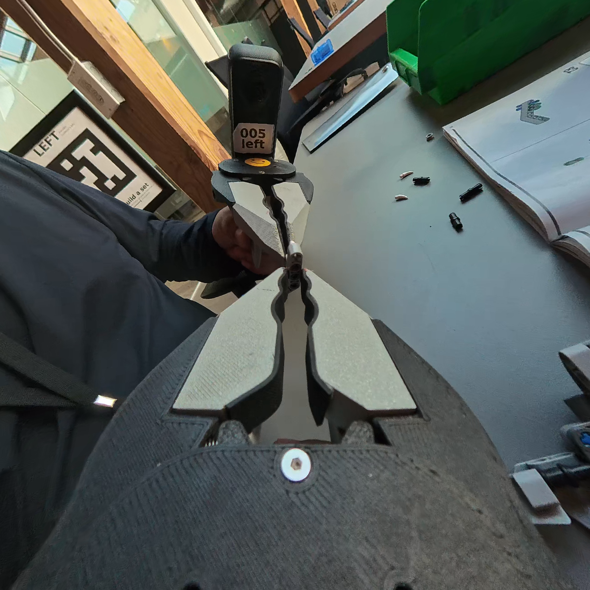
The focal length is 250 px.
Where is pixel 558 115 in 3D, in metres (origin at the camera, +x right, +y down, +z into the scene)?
(0.204, -0.139, 0.192)

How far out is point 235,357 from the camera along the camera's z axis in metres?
0.08

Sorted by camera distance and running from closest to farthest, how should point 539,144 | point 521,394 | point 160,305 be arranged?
1. point 521,394
2. point 539,144
3. point 160,305

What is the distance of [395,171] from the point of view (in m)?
0.29

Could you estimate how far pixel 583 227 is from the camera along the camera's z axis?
0.444 feet

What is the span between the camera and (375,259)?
220mm

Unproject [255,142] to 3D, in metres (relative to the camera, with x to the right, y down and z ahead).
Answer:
(-0.039, -0.152, 0.246)

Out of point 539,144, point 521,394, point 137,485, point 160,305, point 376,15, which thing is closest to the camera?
point 137,485

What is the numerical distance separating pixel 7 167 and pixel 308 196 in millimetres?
357

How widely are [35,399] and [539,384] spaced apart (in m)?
0.34

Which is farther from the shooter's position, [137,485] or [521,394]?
[521,394]

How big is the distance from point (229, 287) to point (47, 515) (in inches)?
13.30

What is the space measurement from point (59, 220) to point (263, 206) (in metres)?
0.27

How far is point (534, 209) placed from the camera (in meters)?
0.15

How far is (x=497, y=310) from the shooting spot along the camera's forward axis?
0.14 m

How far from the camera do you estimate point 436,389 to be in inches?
2.74

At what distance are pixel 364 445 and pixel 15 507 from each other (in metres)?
0.29

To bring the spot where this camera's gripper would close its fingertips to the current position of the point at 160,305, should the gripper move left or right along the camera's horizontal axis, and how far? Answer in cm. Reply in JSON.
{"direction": "left", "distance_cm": 17.7}

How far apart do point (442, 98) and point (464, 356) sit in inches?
13.14

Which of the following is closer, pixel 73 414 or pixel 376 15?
pixel 73 414

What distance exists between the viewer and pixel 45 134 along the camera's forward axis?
1.990 feet

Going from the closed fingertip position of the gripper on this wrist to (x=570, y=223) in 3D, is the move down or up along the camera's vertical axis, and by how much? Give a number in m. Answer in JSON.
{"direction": "up", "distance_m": 0.026}

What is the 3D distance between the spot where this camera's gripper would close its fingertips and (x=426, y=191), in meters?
0.17

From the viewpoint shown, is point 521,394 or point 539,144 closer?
point 521,394

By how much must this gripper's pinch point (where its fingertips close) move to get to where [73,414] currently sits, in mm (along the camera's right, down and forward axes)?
(-189, 116, 60)

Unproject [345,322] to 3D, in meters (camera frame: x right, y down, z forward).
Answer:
(0.019, 0.011, 0.094)

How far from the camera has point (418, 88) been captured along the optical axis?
30.2 centimetres
